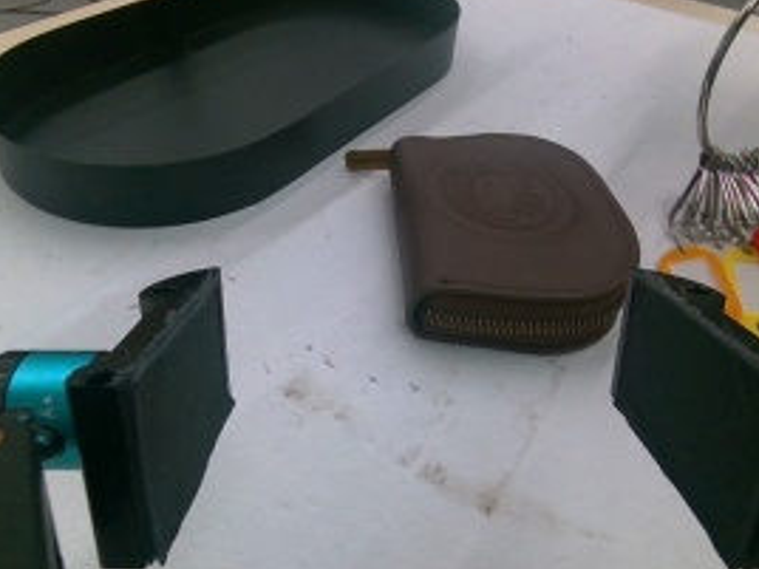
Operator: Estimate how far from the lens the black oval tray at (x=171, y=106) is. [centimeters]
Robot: 32.6
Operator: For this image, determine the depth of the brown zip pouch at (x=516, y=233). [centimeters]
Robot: 22.2
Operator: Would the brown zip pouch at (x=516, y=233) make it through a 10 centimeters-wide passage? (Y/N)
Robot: Y
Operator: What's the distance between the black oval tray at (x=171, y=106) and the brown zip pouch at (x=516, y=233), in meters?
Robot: 0.205
